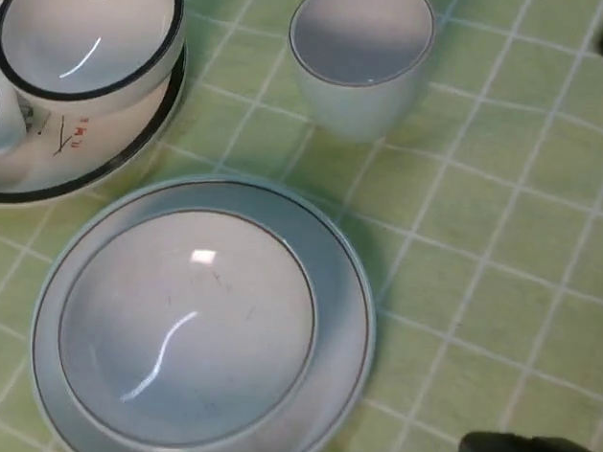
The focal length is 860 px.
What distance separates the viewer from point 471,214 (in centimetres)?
48.3

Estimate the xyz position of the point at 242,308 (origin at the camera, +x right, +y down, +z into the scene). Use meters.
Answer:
(-0.031, 0.043, 0.450)

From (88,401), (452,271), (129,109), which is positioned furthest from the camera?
(129,109)

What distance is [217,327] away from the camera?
0.450m

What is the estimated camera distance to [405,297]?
46.4 centimetres

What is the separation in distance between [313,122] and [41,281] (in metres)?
0.184

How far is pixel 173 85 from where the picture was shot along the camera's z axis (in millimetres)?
511

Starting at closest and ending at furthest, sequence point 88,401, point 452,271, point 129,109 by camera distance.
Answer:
point 88,401, point 452,271, point 129,109

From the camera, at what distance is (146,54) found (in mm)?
503

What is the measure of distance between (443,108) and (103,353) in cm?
23.9

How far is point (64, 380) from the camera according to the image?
408mm

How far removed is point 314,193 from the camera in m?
0.496

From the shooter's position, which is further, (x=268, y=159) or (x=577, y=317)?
(x=268, y=159)

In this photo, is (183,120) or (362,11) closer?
(362,11)

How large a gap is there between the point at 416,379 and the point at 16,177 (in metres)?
0.260

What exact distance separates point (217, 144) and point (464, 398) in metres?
0.204

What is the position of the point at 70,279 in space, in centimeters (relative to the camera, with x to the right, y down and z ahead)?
(-12.5, 2.9, 46.0)

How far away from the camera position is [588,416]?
429mm

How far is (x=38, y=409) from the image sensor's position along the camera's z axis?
17.60 inches

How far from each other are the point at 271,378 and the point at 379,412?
2.19 inches

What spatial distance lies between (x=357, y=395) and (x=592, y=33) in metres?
0.261

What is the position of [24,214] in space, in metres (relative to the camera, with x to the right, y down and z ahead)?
(-0.165, -0.008, 0.504)

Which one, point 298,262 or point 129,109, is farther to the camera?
point 129,109
